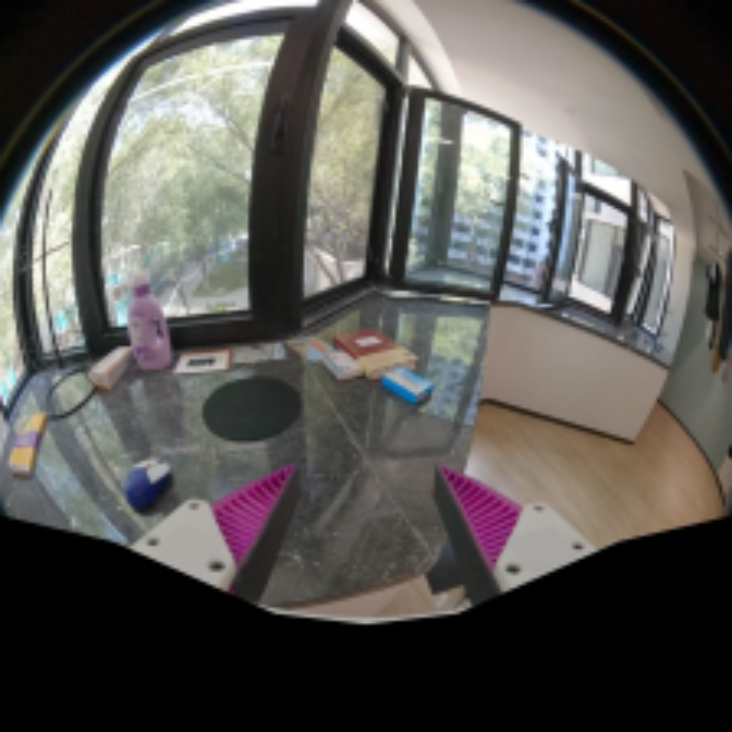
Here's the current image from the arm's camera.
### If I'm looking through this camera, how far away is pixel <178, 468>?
approx. 389 millimeters

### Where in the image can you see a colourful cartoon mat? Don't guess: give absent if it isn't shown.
absent

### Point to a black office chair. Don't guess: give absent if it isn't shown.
absent

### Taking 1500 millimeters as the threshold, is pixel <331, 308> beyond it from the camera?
no

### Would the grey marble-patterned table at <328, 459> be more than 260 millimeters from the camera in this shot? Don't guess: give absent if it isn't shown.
yes

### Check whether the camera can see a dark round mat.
yes

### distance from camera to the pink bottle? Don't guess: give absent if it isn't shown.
approx. 569 millimeters

